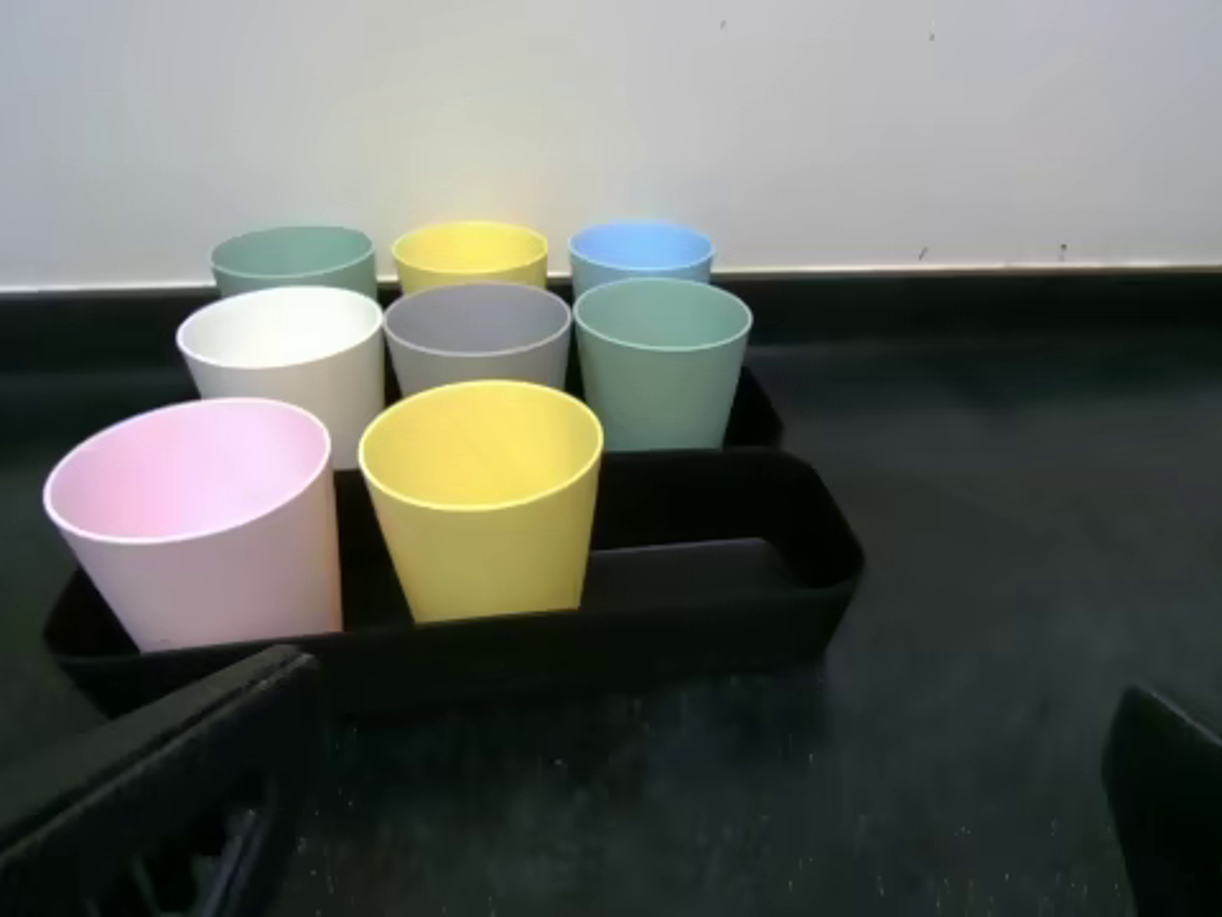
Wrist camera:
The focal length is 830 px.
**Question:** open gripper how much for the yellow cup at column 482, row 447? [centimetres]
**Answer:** I'd put it at 6.4 cm.

